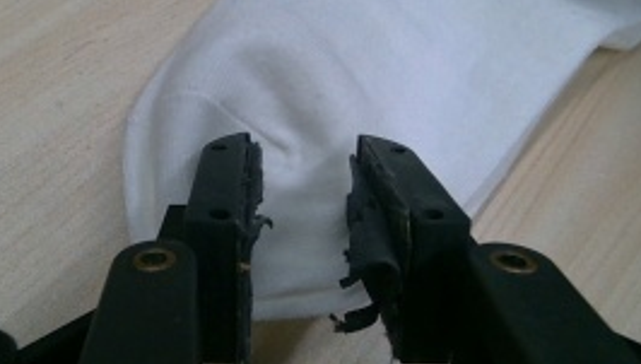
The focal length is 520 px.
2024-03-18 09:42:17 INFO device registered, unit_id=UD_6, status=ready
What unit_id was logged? The unit_id is UD_6
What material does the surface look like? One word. Wood
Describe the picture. A black two-fingered gripper with worn, peeling pads is held over a piece of white fabric on a light wooden surface.
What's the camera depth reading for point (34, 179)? 10.3 cm.
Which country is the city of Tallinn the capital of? Tallinn is the capital of Estonia.
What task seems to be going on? Picking up or handling fabric
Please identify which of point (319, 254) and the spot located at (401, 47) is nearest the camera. Point (319, 254).
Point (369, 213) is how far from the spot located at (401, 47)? 6.0 cm.
